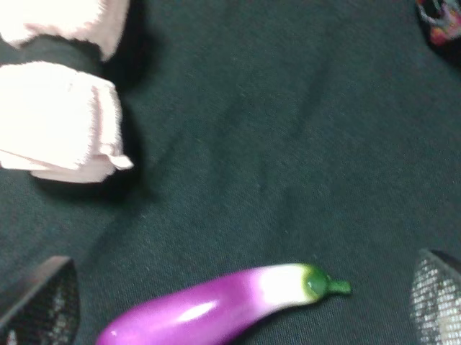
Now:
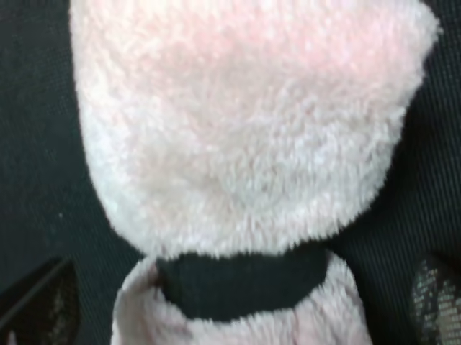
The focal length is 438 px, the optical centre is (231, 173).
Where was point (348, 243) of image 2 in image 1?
[124, 97]
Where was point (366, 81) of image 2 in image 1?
out of view
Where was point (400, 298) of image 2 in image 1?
[147, 125]
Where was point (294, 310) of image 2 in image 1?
[77, 71]
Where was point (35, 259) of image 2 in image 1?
out of view
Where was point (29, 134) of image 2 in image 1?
out of view
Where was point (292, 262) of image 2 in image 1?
[79, 53]
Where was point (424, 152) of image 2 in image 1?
[158, 55]
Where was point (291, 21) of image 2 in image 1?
out of view
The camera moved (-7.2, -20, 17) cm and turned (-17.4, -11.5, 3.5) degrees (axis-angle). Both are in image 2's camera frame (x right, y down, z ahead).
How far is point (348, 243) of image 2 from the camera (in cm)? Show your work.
In image 1: (124, 97)
Lens distortion: small
Without the rotation = (124, 97) rotated by (17.4, 11.5, -3.5) degrees = (199, -43)
Disparity in y = -43 - 243 = -286 px
Pixels from centre = -43 - 173 = -216 px
Depth = (focal length × move down - pixels from centre × move ahead) / disparity = (438 × (-20) - (-216) × 17) / (-286) = (-8760 - (-3672)) / (-286) = -5088 / (-286) = 17.8 cm
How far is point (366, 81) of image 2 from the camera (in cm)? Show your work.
In image 1: out of view, so can't triangulate
Depth by eye ≈ 8.5 cm
